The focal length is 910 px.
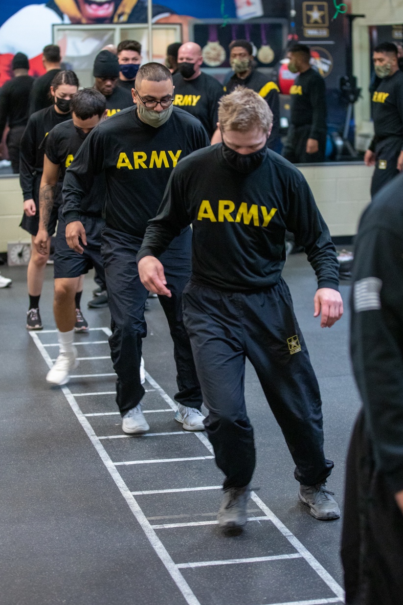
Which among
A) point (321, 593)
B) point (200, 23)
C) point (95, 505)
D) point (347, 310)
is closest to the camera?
point (321, 593)

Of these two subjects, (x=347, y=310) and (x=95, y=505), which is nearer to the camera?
(x=95, y=505)

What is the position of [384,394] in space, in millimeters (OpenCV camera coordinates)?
(397, 201, 1991)

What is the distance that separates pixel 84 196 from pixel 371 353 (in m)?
3.52

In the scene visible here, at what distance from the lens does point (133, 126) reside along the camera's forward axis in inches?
186

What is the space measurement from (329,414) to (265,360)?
1.68 meters

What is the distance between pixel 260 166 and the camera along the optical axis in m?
3.53

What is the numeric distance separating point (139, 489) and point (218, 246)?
1.27 meters

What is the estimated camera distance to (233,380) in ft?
11.6

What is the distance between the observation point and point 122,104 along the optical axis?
687cm

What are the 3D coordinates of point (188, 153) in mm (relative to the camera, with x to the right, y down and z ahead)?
(-71, -786, 4823)

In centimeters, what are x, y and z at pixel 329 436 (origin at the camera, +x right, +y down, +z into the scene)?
(67, 70, 480)

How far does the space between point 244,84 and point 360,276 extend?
724cm

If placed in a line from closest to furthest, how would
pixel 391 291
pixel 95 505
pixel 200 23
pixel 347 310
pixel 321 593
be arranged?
pixel 391 291 → pixel 321 593 → pixel 95 505 → pixel 347 310 → pixel 200 23

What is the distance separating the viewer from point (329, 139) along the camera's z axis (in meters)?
10.9

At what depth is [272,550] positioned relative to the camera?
353 cm

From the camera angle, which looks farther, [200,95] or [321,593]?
[200,95]

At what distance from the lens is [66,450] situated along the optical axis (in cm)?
469

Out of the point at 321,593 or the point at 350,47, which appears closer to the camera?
the point at 321,593

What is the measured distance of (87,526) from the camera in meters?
3.80

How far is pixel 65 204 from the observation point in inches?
191

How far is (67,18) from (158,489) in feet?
23.4

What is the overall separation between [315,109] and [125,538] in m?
7.47
